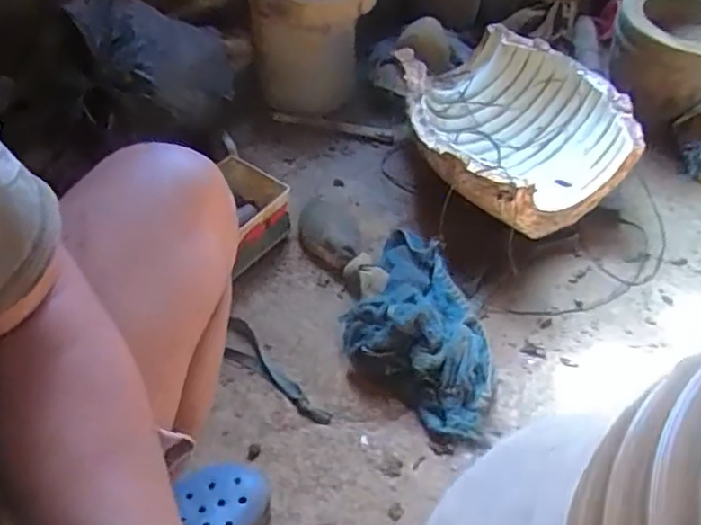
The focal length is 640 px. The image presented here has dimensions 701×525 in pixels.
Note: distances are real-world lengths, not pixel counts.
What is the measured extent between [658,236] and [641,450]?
77.9 cm

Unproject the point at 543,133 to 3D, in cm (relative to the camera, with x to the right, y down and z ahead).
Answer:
(31.1, -20.8, 103.2)

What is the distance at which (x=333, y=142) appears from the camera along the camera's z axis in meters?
1.088

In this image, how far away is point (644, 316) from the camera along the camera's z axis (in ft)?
2.948

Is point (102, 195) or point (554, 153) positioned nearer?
point (102, 195)

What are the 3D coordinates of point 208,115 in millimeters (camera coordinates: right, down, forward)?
(-218, -225, 980)

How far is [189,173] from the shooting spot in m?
0.498

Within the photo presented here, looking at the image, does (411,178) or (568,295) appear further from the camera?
(411,178)

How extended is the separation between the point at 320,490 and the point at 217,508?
0.129 m

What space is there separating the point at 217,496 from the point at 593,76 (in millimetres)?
784

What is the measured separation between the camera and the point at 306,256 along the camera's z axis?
36.54 inches

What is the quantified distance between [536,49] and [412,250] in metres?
0.397

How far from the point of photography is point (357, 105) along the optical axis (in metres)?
1.152

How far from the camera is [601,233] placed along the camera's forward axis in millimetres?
992

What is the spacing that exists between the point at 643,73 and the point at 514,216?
0.378 metres

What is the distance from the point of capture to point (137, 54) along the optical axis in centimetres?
84.1

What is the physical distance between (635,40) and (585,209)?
12.12 inches

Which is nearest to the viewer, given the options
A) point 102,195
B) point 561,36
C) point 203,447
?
point 102,195

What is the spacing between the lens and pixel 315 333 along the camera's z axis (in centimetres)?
86.5

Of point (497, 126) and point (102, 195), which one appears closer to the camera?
point (102, 195)

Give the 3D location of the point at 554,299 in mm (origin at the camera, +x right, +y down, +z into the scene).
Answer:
(287, 53, 903)

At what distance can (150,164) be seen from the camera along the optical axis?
49.2 centimetres

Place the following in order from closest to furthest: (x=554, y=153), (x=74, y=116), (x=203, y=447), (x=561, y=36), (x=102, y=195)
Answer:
1. (x=102, y=195)
2. (x=203, y=447)
3. (x=74, y=116)
4. (x=554, y=153)
5. (x=561, y=36)
